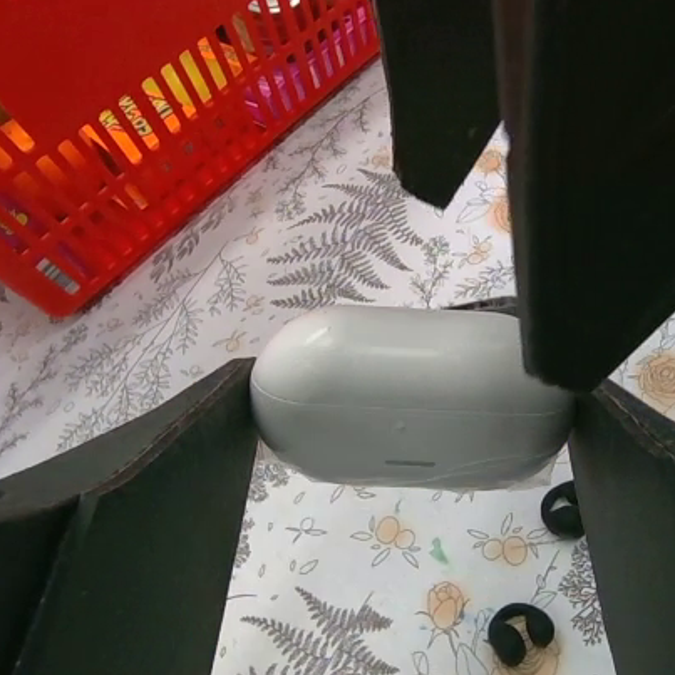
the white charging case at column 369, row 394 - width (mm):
35
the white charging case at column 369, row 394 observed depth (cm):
12.5
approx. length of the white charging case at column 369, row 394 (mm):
64
